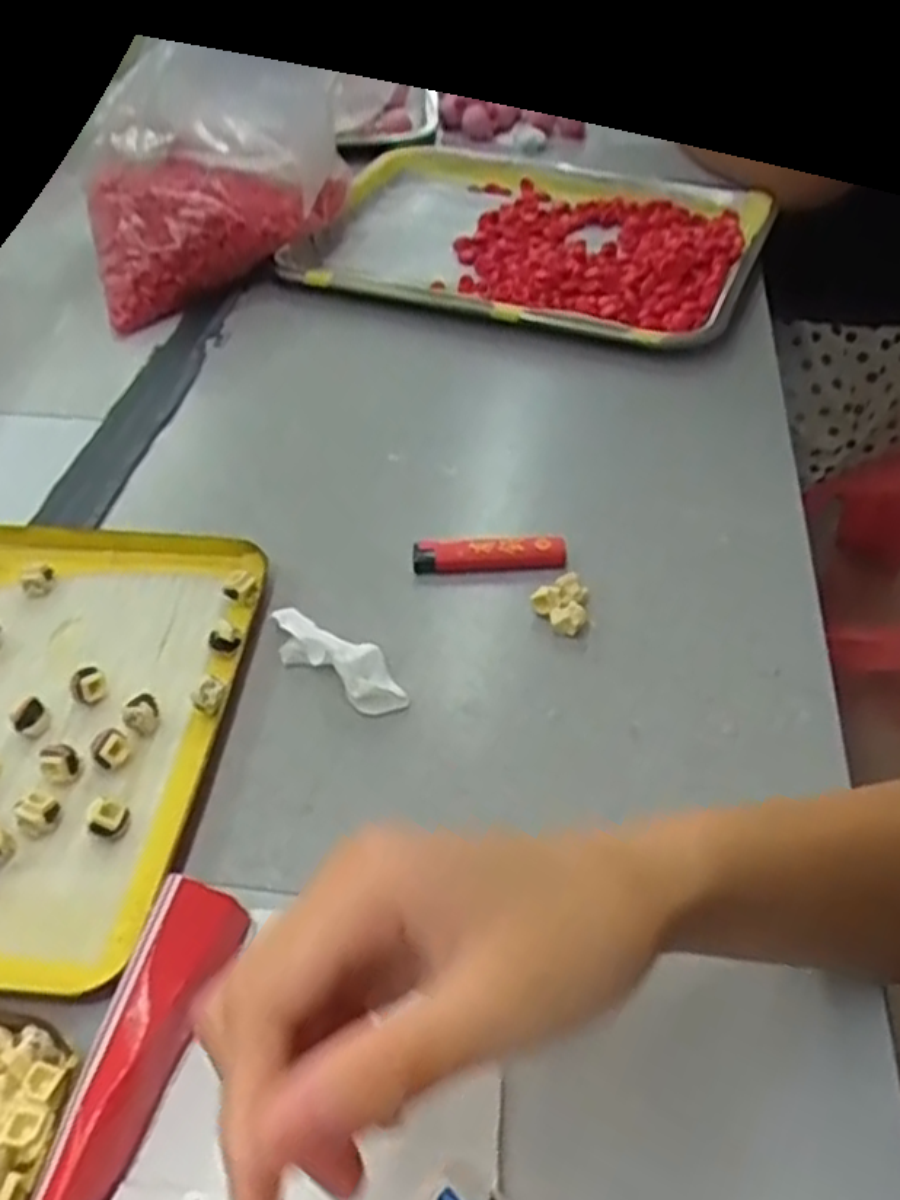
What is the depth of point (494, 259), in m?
0.719
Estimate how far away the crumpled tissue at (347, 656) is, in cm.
44.1
